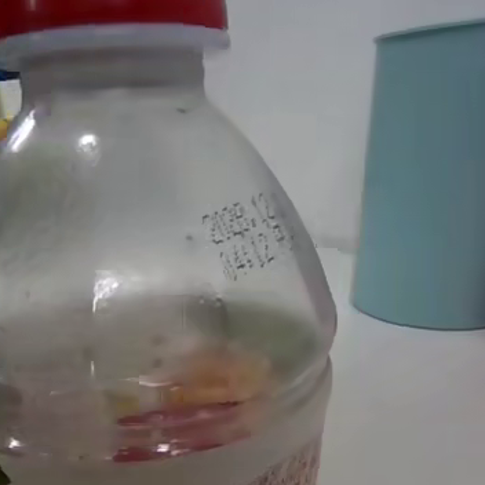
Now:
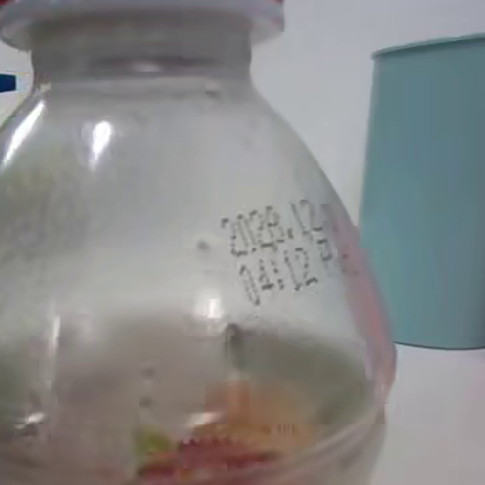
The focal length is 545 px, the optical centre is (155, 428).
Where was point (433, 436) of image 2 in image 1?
[427, 412]
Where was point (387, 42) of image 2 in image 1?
[392, 25]
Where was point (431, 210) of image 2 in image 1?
[430, 193]
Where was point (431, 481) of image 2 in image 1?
[423, 453]
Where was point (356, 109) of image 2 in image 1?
[360, 93]
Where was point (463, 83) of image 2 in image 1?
[462, 68]
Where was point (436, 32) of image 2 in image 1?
[439, 15]
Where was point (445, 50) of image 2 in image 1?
[445, 35]
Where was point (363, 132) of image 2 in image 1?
[366, 117]
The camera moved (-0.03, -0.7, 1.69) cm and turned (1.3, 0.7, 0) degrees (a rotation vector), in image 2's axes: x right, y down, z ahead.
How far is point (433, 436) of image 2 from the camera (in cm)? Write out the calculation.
In image 1: (427, 412)
Lens distortion: small
Without the rotation = (427, 412) rotated by (-1.3, -0.7, 0) degrees = (419, 424)
Parallax in x = 419 − 433 = -14 px
Pixels from centre = 419 − 155 = 264 px
Depth = (focal length × move right − pixels from centre × move ahead) ÷ parallax = (545 × (-0.03) − 264 × 1.69) ÷ (-14) = (-16.35 − 446.16) ÷ (-14) = -462.51 ÷ (-14) = 33.0 cm
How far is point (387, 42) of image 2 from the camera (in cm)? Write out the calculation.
In image 1: (392, 25)
Lens distortion: too large to triangulate
Depth by eye ≈ 58.0 cm
